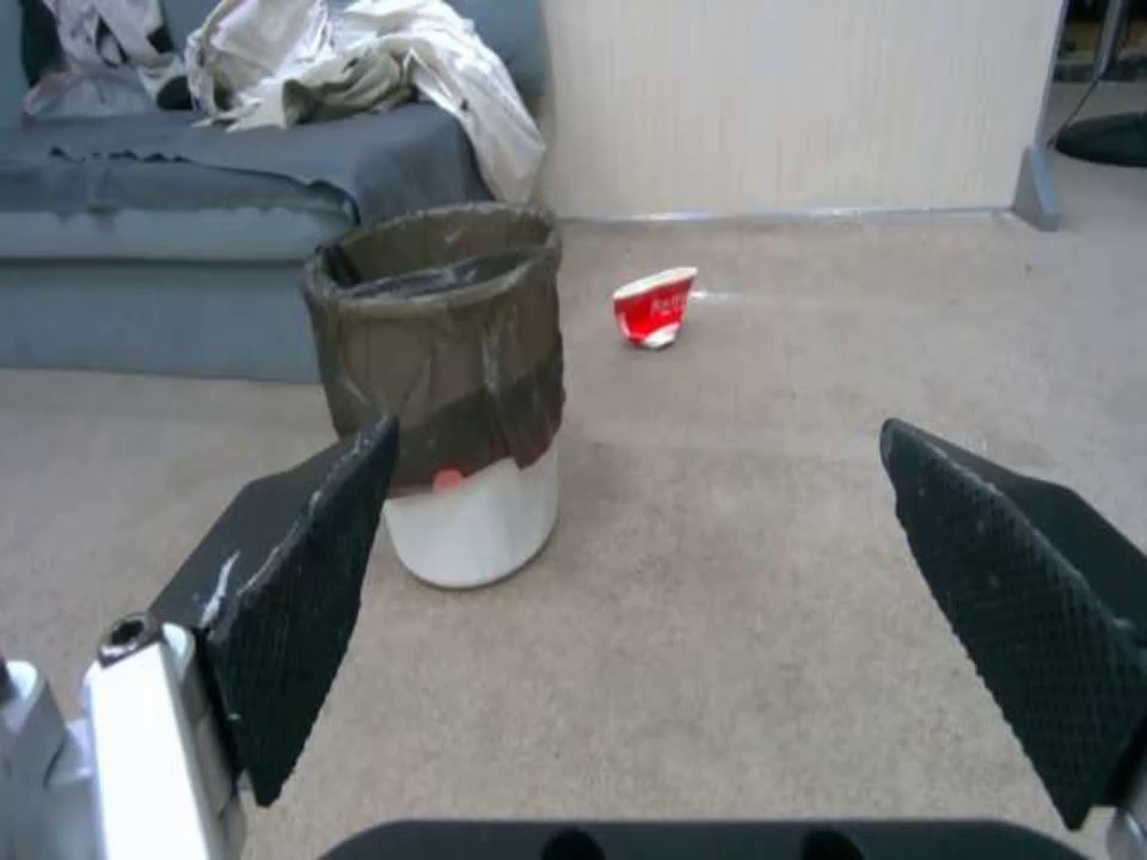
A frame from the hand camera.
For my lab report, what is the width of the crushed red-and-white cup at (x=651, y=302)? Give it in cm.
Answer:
12.4 centimeters
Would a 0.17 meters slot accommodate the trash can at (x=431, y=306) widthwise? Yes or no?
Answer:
no
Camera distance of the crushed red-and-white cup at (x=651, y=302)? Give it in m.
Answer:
0.944 meters
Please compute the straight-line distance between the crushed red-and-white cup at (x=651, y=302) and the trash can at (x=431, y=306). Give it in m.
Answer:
0.546 meters
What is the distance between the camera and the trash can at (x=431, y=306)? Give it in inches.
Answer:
18.1 inches
